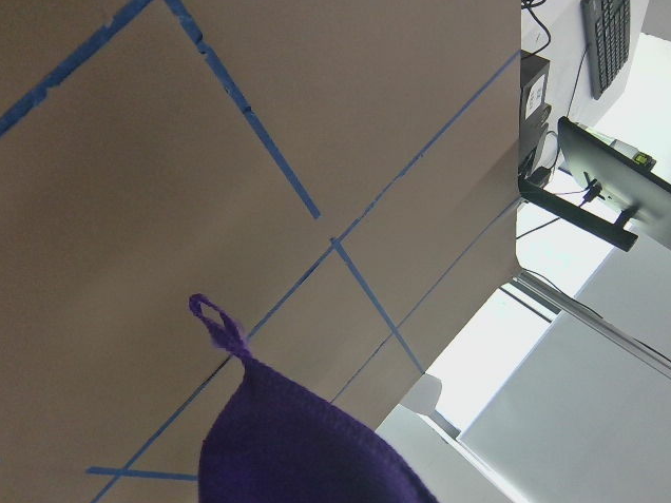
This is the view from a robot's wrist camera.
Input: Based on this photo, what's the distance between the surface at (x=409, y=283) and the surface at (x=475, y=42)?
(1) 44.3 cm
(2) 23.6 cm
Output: (1)
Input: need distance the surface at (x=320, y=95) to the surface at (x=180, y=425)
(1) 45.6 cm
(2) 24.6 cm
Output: (1)
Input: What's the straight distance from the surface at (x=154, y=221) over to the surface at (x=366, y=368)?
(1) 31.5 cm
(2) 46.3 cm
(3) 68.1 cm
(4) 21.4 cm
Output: (3)
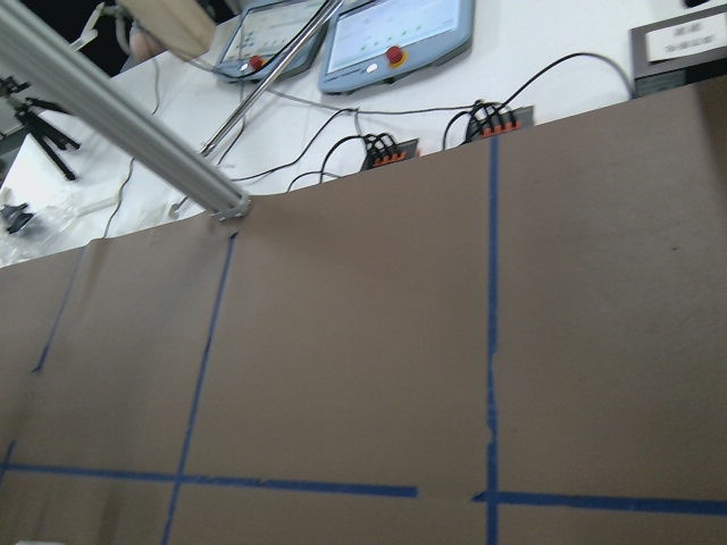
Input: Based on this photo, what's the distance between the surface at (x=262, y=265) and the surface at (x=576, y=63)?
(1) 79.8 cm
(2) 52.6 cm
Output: (2)
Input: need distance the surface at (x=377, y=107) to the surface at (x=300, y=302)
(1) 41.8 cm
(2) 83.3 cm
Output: (1)
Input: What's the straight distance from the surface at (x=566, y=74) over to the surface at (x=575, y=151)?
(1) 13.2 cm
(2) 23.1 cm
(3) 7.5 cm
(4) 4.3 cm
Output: (2)
